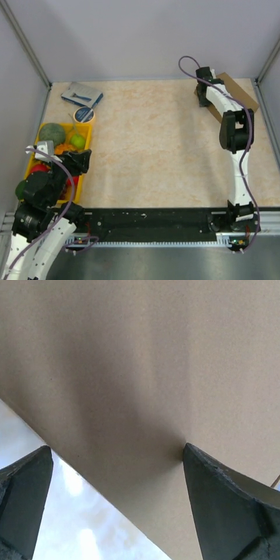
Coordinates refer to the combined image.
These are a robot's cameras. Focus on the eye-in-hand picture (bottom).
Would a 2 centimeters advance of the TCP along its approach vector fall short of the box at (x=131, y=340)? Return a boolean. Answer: True
